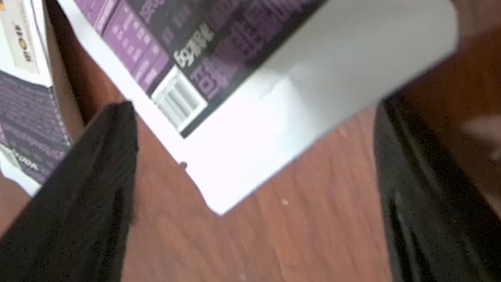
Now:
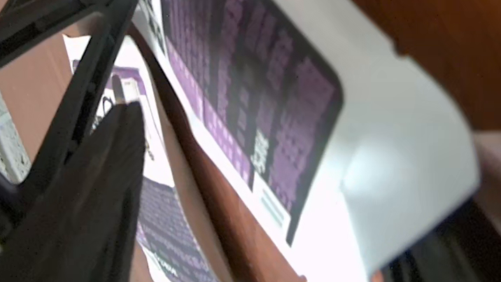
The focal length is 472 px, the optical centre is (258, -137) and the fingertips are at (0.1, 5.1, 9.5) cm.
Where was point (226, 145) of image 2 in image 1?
[133, 46]
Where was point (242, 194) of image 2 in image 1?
[130, 93]
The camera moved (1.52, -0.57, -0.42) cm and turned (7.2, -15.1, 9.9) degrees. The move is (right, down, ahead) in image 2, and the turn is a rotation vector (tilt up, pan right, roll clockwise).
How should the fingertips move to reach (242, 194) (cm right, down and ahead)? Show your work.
Match in image 1: (130, 93)
Lens distortion: small
Without the rotation = (130, 93) rotated by (-7.2, 15.1, -9.9) degrees = (301, 173)
Shift in x = 301 - 242 = 59 px
Pixels from centre = 301 - 258 = 43 px
Depth = (focal length · move right - pixels from centre · move ahead) / shift = (472 · 1.52 - 43 · (-0.42)) / 59 = (717.44 - (-18.06)) / 59 = 735.5 / 59 = 12.5 cm
Right of the camera ≈ -0.4 cm
Down from the camera ≈ 8.2 cm
From the fingertips = (right, down, depth) - fingertips = (-0.4, 8.2, 12.5) - (0.1, 5.1, 9.5) = (-0.5, 3.1, 3.0) cm
Would the fingertips close on that exact spot? no
